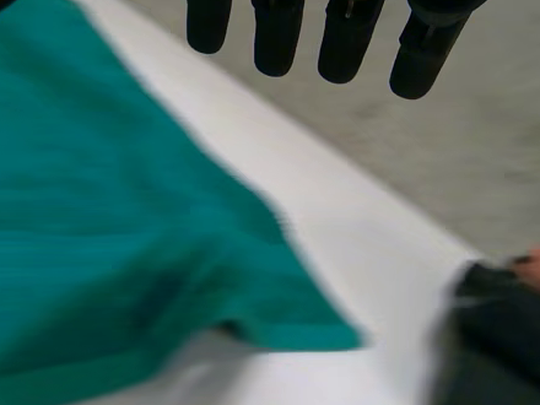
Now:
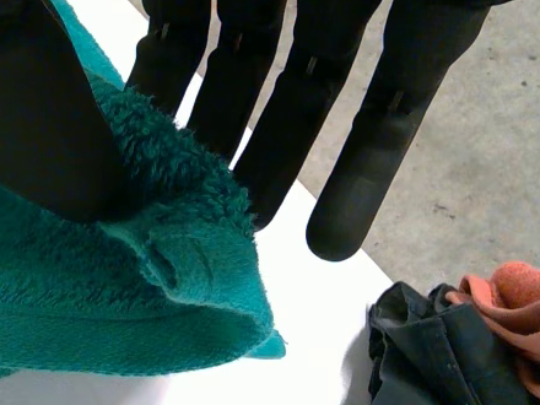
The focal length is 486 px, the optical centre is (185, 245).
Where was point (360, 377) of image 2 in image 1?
[448, 354]
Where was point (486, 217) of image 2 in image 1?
out of view
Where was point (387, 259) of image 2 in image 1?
[469, 233]
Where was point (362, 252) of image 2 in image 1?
[442, 230]
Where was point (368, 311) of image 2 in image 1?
[452, 290]
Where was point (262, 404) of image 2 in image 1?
[358, 389]
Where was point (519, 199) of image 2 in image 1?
out of view
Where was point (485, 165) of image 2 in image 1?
out of view
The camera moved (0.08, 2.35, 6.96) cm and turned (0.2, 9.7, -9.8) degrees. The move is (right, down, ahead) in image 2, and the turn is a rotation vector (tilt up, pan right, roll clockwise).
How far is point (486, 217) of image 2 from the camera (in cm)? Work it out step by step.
Match in image 1: out of view, so can't triangulate
Depth: about 59.3 cm
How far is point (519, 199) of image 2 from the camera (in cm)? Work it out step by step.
Match in image 1: out of view, so can't triangulate
Depth: about 57.5 cm
